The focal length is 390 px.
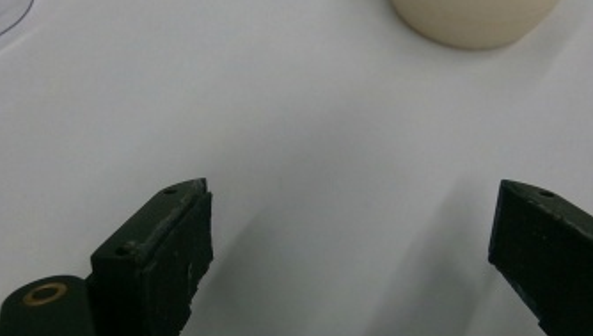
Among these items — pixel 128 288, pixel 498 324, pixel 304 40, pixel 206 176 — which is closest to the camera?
pixel 128 288

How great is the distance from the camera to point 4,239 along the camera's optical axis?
11.7 centimetres

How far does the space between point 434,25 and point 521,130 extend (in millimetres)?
47

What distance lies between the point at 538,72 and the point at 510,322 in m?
0.09

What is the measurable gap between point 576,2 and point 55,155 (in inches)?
8.16

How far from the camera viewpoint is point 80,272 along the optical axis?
11.1 cm

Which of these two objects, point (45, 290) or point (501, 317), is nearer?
point (45, 290)

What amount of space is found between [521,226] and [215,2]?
14.0 cm

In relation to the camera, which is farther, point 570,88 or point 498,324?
point 570,88

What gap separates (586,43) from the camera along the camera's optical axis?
0.474ft

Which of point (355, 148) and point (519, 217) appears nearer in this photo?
point (519, 217)

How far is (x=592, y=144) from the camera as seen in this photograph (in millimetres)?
124

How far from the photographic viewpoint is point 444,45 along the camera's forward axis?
14.5 cm

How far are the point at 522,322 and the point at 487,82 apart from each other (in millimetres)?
83

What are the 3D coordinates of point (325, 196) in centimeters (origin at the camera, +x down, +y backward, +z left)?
(0.9, -12.0, -0.9)

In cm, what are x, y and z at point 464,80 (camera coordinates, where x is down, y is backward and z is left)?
(-3.2, -13.8, -6.2)

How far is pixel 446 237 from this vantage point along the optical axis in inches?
4.42

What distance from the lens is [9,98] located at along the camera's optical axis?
141 mm

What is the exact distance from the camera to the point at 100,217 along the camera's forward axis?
0.392 ft

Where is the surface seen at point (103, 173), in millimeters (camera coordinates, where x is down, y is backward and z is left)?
(2, -126, 62)

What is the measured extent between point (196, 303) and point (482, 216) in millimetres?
88

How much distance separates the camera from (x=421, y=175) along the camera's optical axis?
12.2 cm

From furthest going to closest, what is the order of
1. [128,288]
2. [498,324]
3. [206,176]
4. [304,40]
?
[304,40] → [206,176] → [498,324] → [128,288]
